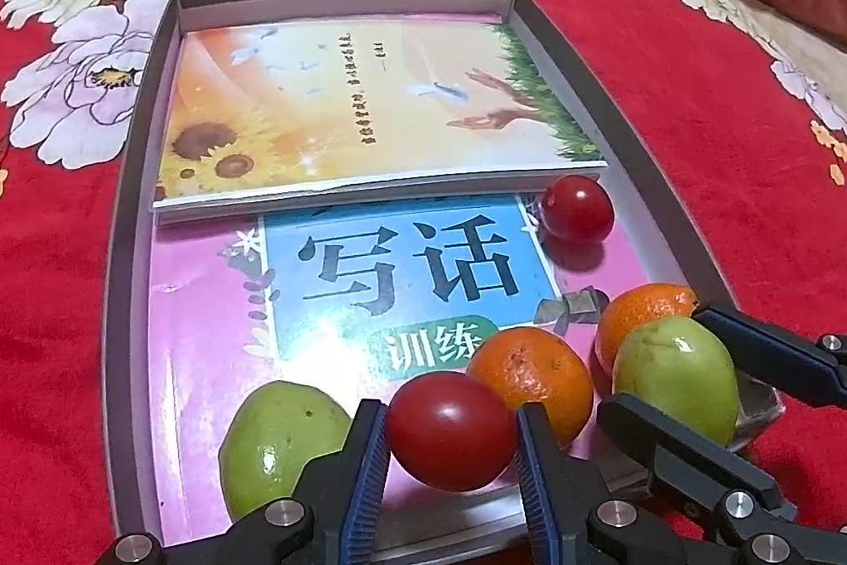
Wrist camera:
The tomato at (450, 429) is approximately 3.0 cm in width.
Taking depth into account, the tomato at (450, 429) and the tray at (161, 451) are 10.6 cm apart.
